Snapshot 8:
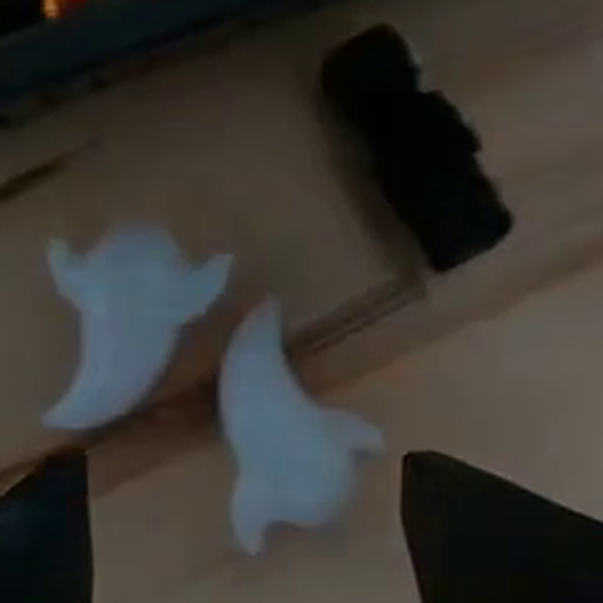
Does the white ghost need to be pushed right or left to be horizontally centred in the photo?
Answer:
right
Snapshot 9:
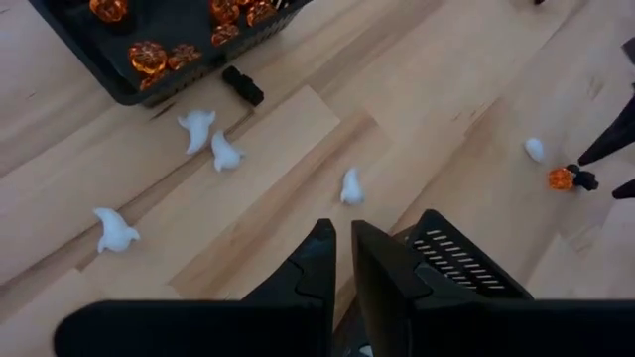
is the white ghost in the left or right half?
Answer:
left
